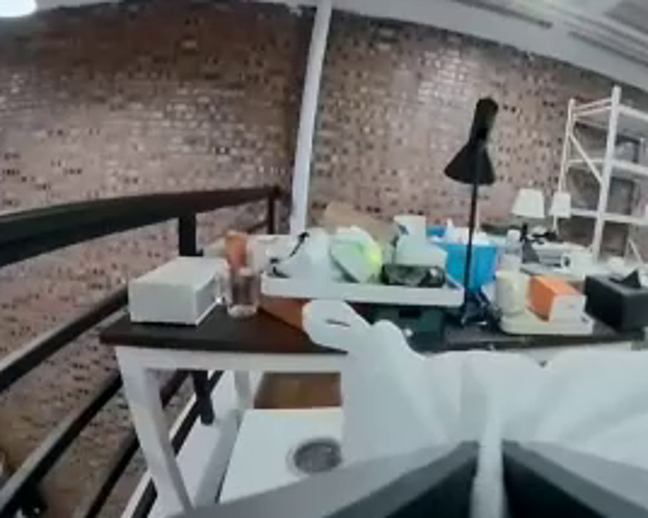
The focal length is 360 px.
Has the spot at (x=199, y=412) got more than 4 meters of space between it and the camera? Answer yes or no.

No

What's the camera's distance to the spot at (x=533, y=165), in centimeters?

266.4 centimeters

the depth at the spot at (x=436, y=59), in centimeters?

259.8 centimeters

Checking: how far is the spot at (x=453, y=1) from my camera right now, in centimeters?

245.4 centimeters

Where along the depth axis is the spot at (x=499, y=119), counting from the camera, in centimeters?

262.9 centimeters

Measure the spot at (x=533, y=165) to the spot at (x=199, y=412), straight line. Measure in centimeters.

287.1 centimeters

